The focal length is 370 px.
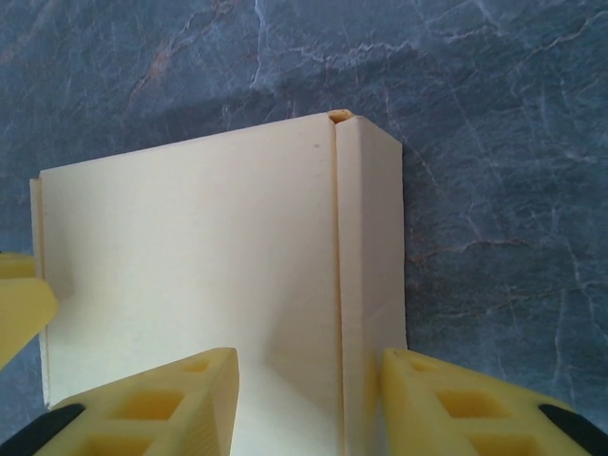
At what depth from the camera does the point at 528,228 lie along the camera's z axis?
4.10 inches

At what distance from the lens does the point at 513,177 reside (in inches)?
4.16

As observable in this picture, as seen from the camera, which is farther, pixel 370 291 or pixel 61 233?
pixel 61 233

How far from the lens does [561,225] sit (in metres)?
0.10

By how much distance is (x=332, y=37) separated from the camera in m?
0.13

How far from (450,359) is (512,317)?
2.3 cm

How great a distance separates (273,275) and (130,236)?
61 mm

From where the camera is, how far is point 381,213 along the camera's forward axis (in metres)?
0.10

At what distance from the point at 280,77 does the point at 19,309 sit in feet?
0.41

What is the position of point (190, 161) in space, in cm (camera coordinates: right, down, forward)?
(-3.6, -1.9, 11.5)

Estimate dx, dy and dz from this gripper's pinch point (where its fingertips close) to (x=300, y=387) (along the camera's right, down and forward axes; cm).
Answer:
(-0.2, 0.7, 0.3)

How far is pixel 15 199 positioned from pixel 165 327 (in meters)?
0.22

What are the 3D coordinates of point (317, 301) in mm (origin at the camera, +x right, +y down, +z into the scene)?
(3, 19, 94)

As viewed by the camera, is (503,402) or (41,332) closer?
(503,402)

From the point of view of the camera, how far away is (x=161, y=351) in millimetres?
123

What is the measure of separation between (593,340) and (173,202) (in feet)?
0.41

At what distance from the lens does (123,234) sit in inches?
5.16

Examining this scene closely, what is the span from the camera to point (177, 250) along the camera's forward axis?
0.12 metres

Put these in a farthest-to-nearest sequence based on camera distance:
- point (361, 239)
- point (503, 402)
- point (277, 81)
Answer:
point (277, 81)
point (361, 239)
point (503, 402)

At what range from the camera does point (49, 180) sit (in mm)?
154

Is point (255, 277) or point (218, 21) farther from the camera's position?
point (218, 21)

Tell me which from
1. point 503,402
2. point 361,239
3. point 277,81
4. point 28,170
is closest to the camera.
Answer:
point 503,402

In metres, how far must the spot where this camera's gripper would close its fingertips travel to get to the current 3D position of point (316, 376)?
0.004

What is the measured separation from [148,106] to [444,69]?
0.463ft

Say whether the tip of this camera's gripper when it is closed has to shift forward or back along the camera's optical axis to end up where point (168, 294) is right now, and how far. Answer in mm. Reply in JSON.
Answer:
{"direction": "forward", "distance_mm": 27}

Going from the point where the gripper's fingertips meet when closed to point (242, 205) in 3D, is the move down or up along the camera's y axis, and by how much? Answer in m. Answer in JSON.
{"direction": "up", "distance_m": 0.041}

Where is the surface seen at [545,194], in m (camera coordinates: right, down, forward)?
(0.066, -0.008, 0.102)
